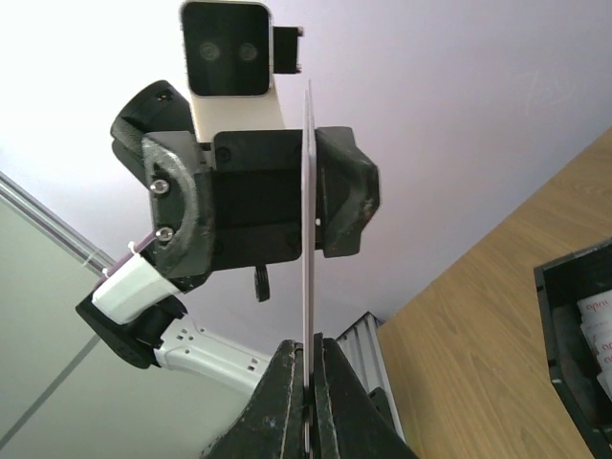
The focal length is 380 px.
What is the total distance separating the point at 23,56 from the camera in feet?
2.058

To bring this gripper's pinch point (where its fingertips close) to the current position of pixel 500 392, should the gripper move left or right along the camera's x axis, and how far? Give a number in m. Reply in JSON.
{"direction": "right", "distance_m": 0.221}

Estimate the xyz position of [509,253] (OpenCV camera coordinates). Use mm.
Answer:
(316, 36, 582)

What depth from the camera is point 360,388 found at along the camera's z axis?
0.067 meters

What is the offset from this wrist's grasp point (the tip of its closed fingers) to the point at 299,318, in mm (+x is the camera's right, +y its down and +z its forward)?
(-17, 152, 694)

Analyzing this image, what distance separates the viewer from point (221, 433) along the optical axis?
0.927m

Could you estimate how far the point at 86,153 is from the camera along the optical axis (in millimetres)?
689

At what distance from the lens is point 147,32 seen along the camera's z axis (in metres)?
0.613

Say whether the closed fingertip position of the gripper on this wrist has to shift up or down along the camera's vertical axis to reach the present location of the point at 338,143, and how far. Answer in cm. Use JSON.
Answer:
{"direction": "up", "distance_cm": 7.2}

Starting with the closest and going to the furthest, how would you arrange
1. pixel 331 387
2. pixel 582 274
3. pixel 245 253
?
pixel 331 387 < pixel 245 253 < pixel 582 274

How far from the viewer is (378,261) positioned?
74.2 centimetres

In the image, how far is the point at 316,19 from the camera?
0.606 m

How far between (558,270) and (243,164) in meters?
0.364

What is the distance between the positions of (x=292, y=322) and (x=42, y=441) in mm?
733

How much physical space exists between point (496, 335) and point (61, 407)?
0.990 m

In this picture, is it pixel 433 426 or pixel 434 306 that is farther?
pixel 434 306

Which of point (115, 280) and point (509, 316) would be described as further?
point (509, 316)

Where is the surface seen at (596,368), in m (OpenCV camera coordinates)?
(0.266, 0.127, 0.341)

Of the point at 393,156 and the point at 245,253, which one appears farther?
the point at 393,156

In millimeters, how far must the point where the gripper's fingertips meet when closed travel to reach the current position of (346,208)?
79

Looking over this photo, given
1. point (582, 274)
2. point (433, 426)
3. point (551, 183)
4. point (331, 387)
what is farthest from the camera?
point (551, 183)

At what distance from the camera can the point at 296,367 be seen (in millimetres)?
78

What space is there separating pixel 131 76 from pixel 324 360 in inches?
27.65

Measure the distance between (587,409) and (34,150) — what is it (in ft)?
2.889

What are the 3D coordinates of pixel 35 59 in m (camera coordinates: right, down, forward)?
(-0.461, -0.291, 0.629)

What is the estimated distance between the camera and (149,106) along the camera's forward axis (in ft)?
0.801

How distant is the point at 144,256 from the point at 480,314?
0.456 meters
